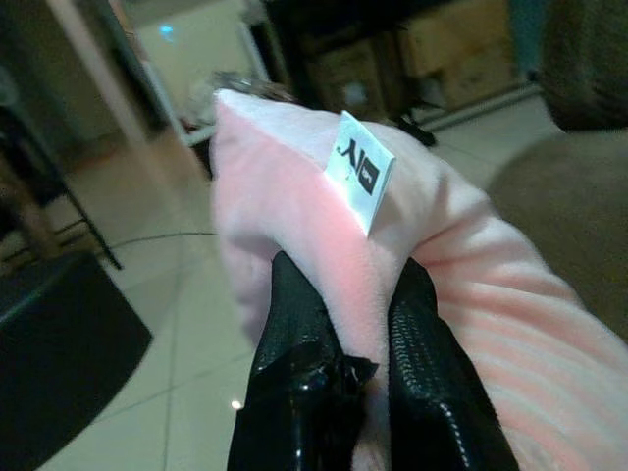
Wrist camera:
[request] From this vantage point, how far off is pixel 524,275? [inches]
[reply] 4.5 in
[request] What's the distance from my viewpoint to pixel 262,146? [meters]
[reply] 0.131 m
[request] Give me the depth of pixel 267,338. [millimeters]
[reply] 64 mm
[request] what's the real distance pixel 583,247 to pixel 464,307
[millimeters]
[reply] 282 mm
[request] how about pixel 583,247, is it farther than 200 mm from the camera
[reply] yes
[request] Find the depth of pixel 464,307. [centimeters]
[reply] 11.0 cm
